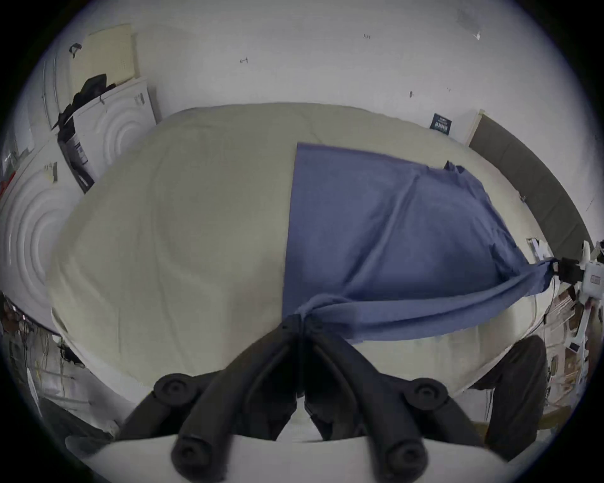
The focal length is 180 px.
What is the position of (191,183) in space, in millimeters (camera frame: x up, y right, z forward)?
(120, -227, 311)

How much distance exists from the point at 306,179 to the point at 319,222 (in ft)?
0.338

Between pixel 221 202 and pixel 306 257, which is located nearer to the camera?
pixel 306 257

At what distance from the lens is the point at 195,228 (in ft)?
0.817

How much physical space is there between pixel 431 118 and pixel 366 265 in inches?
50.78

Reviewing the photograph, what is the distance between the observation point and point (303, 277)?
0.706 ft

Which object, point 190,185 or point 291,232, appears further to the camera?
point 190,185

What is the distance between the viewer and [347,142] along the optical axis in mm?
442

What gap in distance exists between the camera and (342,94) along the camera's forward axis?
2.529 ft

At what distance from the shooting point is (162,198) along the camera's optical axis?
0.287 metres

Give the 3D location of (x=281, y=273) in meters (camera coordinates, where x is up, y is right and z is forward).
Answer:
(-0.040, -0.025, 0.217)

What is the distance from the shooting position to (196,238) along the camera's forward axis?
0.783ft

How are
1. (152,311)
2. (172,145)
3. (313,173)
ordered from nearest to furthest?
1. (152,311)
2. (313,173)
3. (172,145)

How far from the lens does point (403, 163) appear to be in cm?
37.8

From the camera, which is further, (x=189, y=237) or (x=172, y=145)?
(x=172, y=145)

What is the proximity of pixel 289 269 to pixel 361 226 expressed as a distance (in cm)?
12.6

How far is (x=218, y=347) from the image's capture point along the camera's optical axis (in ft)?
0.528

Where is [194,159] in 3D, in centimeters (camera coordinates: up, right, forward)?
(20.3, -26.8, 36.4)

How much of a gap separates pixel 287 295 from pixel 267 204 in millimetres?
151

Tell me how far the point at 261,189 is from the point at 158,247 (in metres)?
0.200

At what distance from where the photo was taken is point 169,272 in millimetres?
205

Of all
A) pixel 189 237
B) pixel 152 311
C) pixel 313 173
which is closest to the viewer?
pixel 152 311

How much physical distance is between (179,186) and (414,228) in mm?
456
